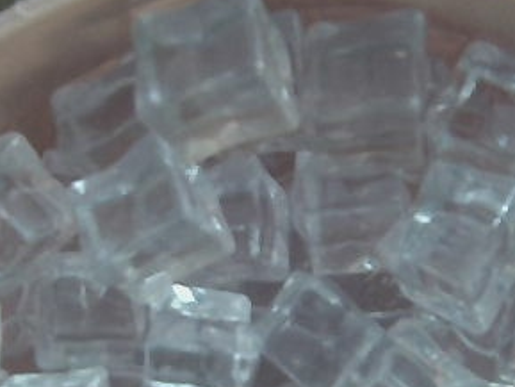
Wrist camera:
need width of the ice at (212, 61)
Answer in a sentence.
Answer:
I'd say 3.0 cm.
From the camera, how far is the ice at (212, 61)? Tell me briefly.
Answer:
Estimated at 14.4 cm.
